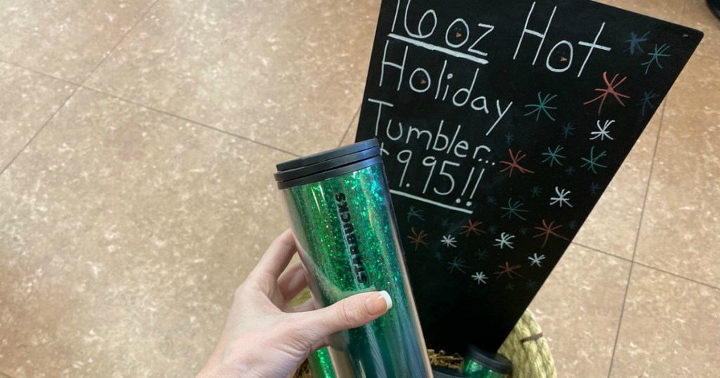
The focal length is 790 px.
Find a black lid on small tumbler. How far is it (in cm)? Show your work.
Location: (328, 164)
Edges: (275, 178), (380, 150)
Apparent size = sqrt((380 - 275)^2 + (178 - 150)^2) = 109 px
Real size ≈ 9.3 cm
Depth = focal length * real size / apparent size = 790 * 9.3 / 109 = 67.4 cm
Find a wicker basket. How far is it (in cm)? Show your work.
Location: (512, 348)
Edges: (305, 360), (551, 354)
Apparent size = sqrt((551 - 305)^2 + (360 - 354)^2) = 246 px
Real size ≈ 29.4 cm
Depth = focal length * real size / apparent size = 790 * 29.4 / 246 = 94.4 cm
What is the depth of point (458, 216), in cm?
88.1
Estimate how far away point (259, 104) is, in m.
1.44
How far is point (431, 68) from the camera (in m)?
0.78
